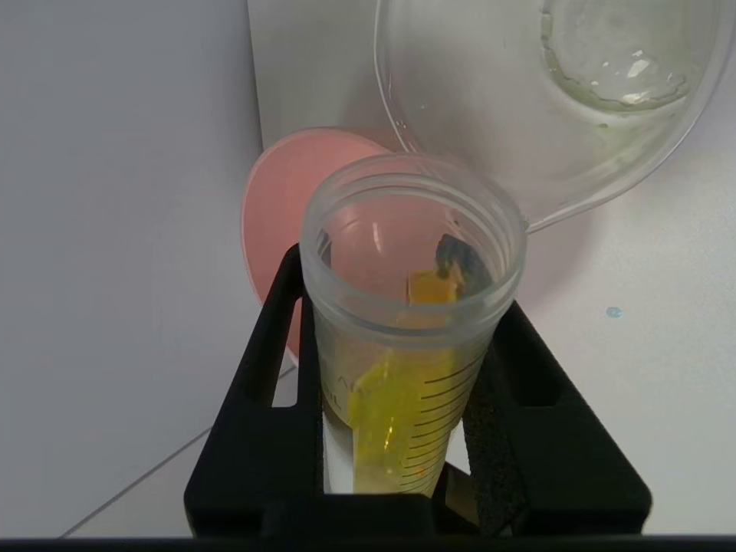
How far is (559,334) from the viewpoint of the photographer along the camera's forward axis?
0.263m

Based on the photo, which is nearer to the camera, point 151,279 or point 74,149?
point 74,149

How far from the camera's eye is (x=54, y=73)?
22.3cm

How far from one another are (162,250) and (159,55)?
113 millimetres

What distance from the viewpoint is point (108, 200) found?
0.866ft

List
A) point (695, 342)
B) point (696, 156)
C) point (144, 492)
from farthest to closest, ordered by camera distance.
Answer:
1. point (144, 492)
2. point (695, 342)
3. point (696, 156)

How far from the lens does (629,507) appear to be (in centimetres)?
6.4

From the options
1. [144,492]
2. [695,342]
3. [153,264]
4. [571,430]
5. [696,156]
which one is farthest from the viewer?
[144,492]

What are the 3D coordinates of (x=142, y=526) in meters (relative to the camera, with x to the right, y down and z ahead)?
(-0.170, 0.189, 0.363)

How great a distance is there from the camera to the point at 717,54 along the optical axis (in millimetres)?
176

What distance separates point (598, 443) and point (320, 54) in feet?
0.864

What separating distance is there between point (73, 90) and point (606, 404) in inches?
12.27

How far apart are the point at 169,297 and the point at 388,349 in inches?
10.60

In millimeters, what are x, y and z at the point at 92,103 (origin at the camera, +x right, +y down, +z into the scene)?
(-139, -87, 241)

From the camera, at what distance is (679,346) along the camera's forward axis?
22.7cm

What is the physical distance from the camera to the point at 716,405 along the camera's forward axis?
0.227 metres

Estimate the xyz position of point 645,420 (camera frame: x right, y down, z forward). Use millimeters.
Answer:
(138, 72, 252)

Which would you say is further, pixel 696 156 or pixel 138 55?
pixel 138 55

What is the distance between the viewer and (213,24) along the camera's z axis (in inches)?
11.04

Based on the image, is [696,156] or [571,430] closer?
[571,430]

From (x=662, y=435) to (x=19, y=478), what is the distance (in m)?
0.348

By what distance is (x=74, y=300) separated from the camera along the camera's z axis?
0.267 m

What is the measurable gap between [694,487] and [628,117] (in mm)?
184
